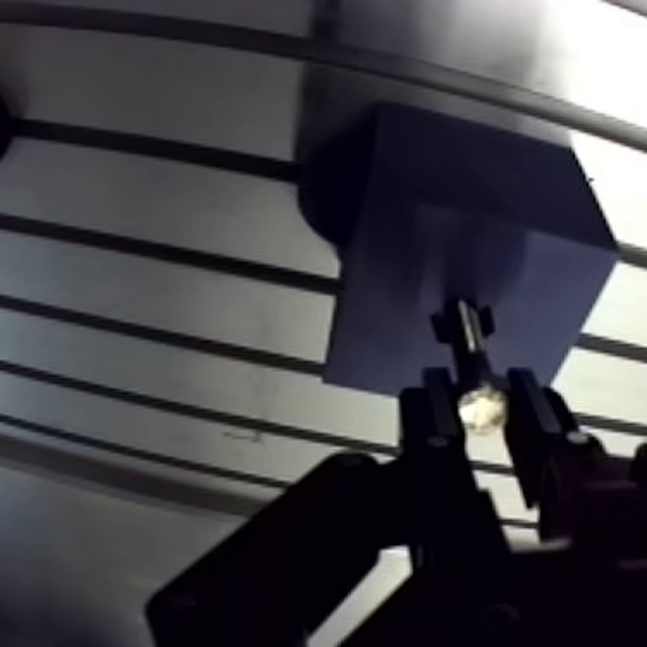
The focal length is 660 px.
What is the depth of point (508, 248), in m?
0.181
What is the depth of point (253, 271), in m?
0.284
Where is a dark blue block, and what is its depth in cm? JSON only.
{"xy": [451, 203], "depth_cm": 17.7}
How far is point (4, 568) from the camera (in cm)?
48.3
